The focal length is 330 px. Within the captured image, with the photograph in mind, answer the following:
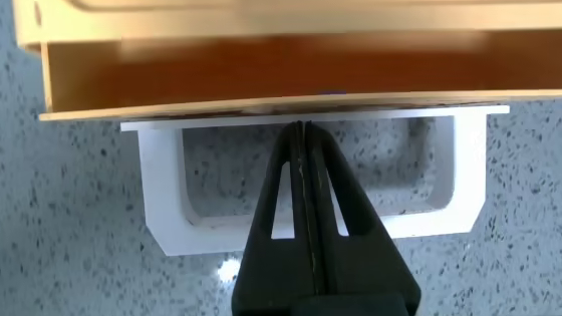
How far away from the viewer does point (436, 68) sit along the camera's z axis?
5.33 inches

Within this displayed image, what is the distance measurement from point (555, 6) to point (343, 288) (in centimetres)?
11.0

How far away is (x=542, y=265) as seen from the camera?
0.20 metres

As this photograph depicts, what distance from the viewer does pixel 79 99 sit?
0.355 ft

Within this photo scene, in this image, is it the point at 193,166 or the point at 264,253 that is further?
the point at 193,166

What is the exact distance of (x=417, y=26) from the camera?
0.317ft

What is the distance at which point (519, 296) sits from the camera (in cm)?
19.9

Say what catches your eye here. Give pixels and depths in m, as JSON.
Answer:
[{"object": "tray", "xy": [312, 74], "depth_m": 0.133}, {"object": "box", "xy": [302, 4], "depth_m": 0.094}]

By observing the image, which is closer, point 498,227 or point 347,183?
point 347,183

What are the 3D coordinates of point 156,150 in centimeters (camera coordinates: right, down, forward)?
(-4.9, -0.3, 12.5)

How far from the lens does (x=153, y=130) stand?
123 millimetres

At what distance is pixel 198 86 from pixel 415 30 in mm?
79

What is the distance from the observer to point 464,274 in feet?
0.64

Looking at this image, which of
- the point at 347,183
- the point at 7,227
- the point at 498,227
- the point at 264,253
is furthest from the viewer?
the point at 498,227

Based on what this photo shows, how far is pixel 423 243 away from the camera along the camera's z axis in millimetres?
189

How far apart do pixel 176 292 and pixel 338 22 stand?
158mm

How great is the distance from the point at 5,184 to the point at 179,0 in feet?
0.47

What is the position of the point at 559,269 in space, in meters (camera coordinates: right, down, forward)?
(0.169, 0.067, 0.200)
